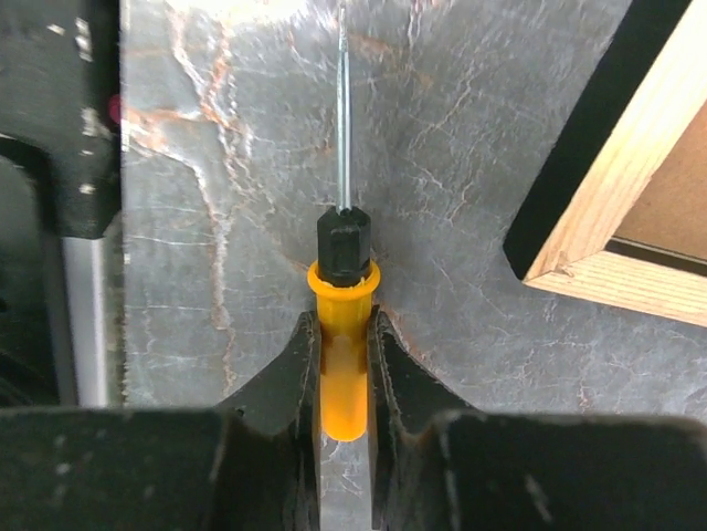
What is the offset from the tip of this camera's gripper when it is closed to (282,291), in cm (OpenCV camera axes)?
(-2.1, -0.9, 0.1)

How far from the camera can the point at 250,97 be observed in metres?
0.116

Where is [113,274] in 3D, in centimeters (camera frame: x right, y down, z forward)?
(-7.4, 0.3, 14.7)

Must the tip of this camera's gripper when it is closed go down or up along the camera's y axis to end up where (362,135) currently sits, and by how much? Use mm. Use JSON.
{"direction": "up", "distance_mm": 50}

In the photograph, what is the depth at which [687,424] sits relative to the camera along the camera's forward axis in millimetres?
34

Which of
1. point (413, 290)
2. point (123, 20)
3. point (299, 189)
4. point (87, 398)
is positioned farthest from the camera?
point (87, 398)

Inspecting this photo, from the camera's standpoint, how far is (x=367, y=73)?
113 millimetres

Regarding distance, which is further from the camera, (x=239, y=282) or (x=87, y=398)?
(x=87, y=398)

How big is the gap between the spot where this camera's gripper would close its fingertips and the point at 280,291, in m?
0.023

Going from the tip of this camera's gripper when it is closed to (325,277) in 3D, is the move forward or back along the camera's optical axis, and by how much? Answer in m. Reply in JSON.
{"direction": "back", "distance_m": 0.023}

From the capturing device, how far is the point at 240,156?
125 mm

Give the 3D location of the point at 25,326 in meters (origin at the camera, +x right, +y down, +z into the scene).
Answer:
(-0.103, 0.019, 0.148)

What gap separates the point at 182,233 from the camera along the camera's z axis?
0.453 feet

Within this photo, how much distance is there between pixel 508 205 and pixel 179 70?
9.2 cm

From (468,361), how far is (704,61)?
0.111 meters

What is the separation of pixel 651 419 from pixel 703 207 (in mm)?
117

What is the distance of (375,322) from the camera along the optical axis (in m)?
0.129

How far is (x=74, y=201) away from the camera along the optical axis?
13.1cm

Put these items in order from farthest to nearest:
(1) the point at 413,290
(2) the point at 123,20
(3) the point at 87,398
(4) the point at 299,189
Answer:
(3) the point at 87,398
(1) the point at 413,290
(4) the point at 299,189
(2) the point at 123,20

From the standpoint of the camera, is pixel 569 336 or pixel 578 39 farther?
pixel 569 336

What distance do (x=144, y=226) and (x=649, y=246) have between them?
14.1cm

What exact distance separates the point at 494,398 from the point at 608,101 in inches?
4.61

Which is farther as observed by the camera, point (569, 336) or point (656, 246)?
point (569, 336)

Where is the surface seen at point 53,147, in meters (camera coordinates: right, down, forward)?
(-0.077, -0.030, 0.121)

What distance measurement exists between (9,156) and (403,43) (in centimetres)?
10.1

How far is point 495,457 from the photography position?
0.032m

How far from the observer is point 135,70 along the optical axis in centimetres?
11.2
